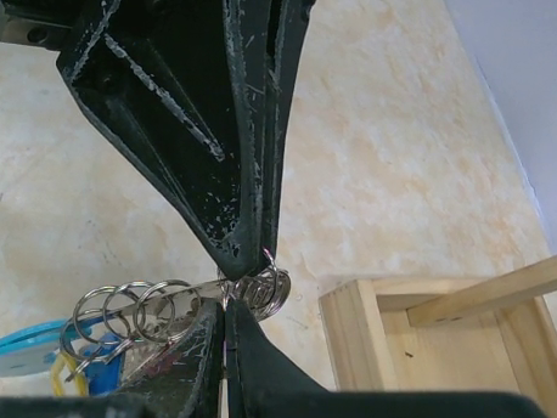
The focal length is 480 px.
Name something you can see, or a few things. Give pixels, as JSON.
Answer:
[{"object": "keyring", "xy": [133, 309]}]

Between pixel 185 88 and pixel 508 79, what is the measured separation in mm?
692

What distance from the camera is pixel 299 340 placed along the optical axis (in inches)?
14.71

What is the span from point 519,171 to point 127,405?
737 millimetres

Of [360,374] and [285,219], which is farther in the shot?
[285,219]

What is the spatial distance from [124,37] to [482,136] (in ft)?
2.057

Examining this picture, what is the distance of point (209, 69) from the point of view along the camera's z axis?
0.133 metres

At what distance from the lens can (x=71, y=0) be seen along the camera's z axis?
0.453 feet

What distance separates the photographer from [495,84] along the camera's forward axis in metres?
0.730

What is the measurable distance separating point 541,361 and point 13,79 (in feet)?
1.713

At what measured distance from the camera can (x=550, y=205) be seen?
2.141 ft

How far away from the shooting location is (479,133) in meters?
0.672

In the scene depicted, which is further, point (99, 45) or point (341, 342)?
point (341, 342)

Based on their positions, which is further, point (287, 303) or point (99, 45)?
point (287, 303)

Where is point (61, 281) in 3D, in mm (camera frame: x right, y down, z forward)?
(-142, 47, 298)

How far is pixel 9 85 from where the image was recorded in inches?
13.43

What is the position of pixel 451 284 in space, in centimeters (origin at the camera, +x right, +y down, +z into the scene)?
(14.8, 6.5, 41.5)

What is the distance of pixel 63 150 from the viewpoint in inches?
13.42
